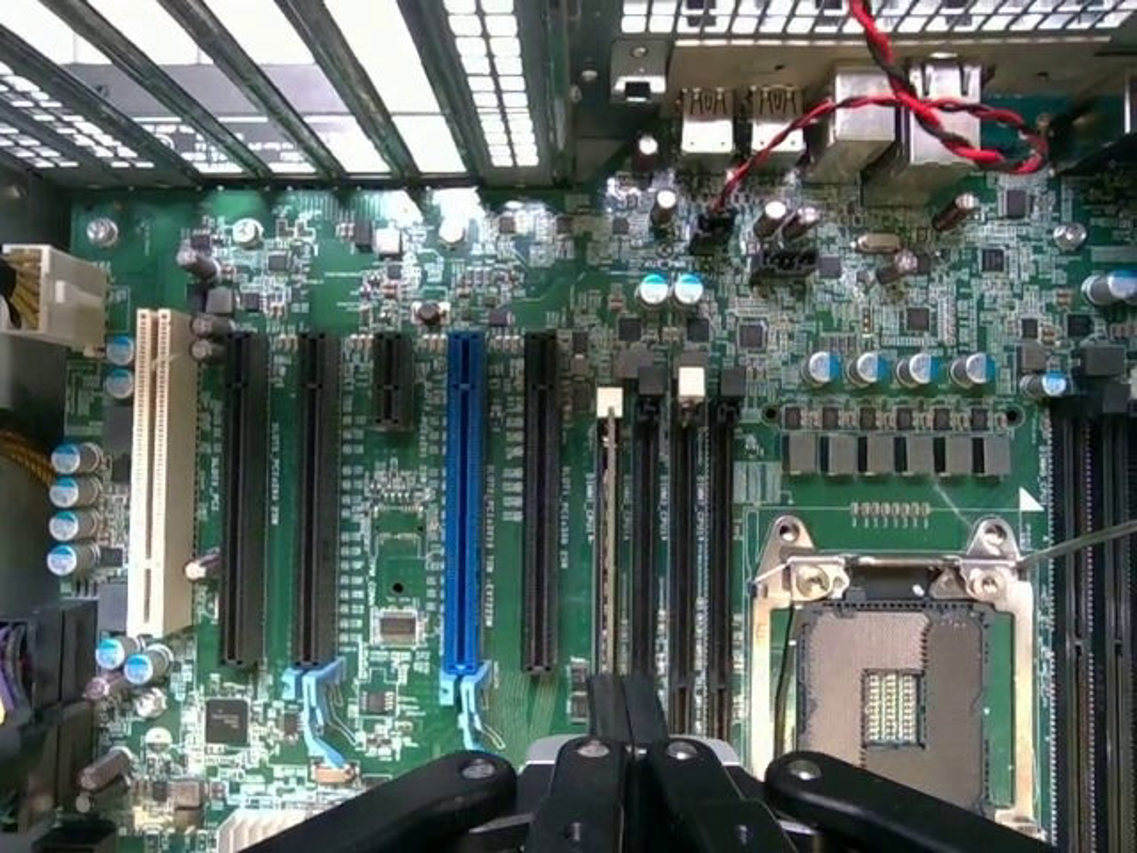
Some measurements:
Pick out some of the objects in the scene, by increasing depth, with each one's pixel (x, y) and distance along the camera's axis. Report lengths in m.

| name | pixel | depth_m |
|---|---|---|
| black expansion slot | [725, 411] | 0.179 |
| white PCI slot | [162, 505] | 0.181 |
| silver cylindrical capacitor | [963, 207] | 0.181 |
| silver cylindrical capacitor | [901, 265] | 0.182 |
| silver cylindrical capacitor | [802, 221] | 0.182 |
| silver cylindrical capacitor | [773, 214] | 0.183 |
| silver cylindrical capacitor | [1114, 286] | 0.184 |
| silver cylindrical capacitor | [970, 370] | 0.184 |
| silver cylindrical capacitor | [915, 370] | 0.184 |
| silver cylindrical capacitor | [867, 368] | 0.184 |
| black expansion slot | [315, 605] | 0.186 |
| silver cylindrical capacitor | [73, 558] | 0.186 |
| black expansion slot | [542, 434] | 0.186 |
| silver cylindrical capacitor | [68, 491] | 0.186 |
| blue expansion slot | [466, 413] | 0.187 |
| black expansion slot | [244, 462] | 0.187 |
| silver cylindrical capacitor | [68, 457] | 0.187 |
| silver cylindrical capacitor | [80, 523] | 0.188 |
| silver cylindrical capacitor | [118, 761] | 0.190 |
| black memory slot | [645, 532] | 0.190 |

